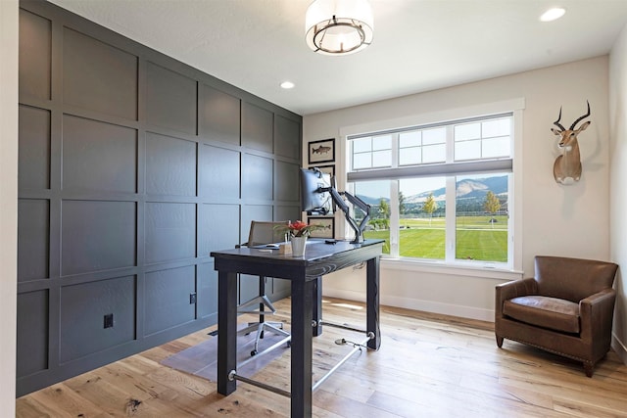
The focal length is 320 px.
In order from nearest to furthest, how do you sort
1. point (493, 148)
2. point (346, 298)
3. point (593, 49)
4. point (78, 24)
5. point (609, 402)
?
point (609, 402) → point (78, 24) → point (593, 49) → point (493, 148) → point (346, 298)

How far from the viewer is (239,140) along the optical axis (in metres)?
3.95

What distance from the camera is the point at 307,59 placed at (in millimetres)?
3150

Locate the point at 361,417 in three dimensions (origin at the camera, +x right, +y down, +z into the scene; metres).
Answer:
(0.29, 1.27, 1.94)

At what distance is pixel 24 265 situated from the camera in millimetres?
2148

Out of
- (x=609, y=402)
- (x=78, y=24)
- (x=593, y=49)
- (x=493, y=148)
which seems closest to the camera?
(x=609, y=402)

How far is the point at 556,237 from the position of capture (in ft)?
10.7

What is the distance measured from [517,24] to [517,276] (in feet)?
8.09

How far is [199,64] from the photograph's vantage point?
10.7 feet

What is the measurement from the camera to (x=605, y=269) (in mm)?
2793

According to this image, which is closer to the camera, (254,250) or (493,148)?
(254,250)

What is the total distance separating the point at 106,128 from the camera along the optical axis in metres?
2.63

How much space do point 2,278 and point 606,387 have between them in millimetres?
3592

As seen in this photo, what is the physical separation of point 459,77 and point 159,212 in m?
3.50

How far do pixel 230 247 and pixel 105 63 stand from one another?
218 cm

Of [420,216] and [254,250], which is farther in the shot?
[420,216]

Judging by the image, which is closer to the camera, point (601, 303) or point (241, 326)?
point (601, 303)

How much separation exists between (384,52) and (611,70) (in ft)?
6.92

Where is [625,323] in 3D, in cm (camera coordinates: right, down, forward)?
(258, 95, 263)

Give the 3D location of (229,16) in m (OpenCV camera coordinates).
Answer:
(-0.64, -1.48, 2.45)

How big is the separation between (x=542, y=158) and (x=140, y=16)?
156 inches

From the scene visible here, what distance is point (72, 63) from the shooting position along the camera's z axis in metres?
2.42

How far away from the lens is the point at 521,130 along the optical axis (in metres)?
3.45
